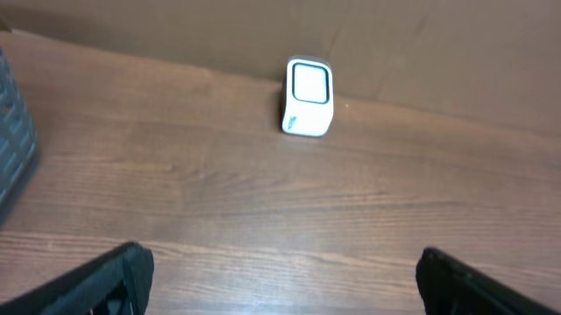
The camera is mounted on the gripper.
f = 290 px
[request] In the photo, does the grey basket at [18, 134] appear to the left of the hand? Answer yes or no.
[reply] yes
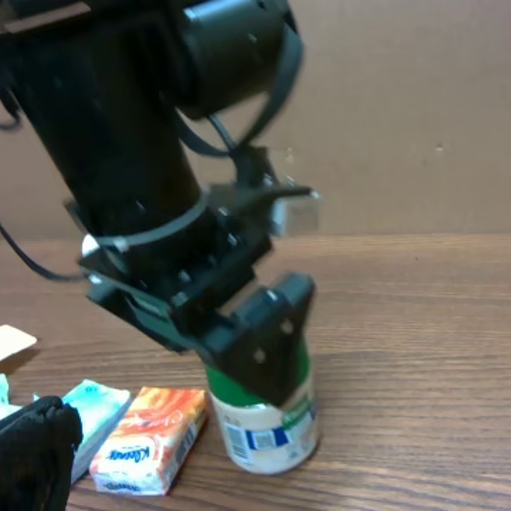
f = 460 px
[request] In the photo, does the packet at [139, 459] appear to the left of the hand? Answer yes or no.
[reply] yes
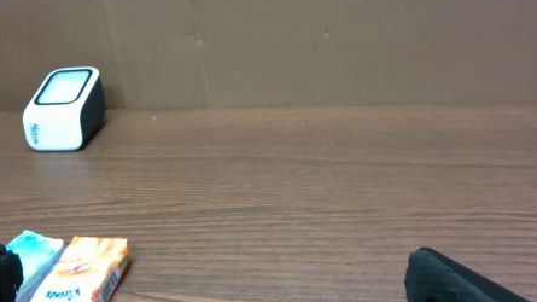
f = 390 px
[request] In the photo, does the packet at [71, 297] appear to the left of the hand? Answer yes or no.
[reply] yes
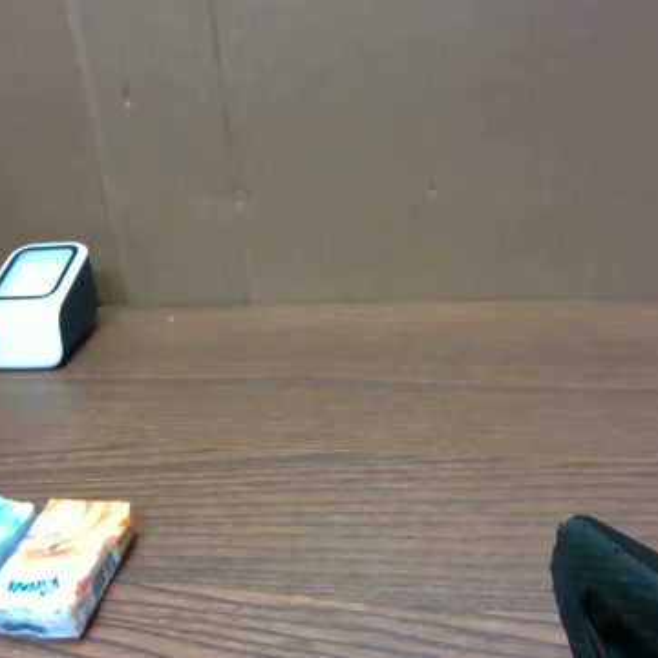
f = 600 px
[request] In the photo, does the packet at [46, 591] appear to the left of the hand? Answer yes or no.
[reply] yes
